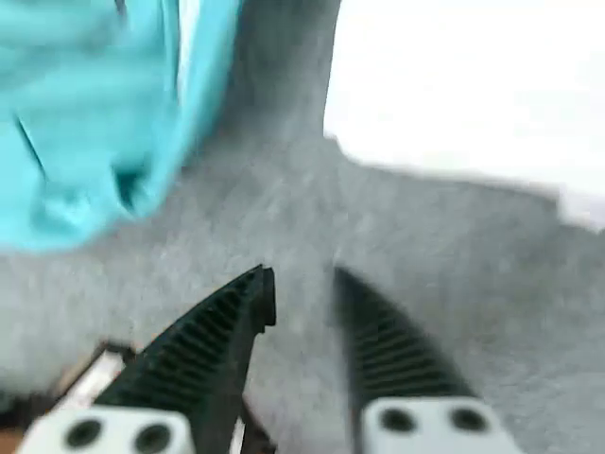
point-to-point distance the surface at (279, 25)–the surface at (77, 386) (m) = 0.211
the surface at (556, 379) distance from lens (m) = 0.230
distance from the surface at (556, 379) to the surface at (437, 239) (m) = 0.112
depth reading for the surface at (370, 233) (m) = 0.197
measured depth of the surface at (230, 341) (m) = 0.100
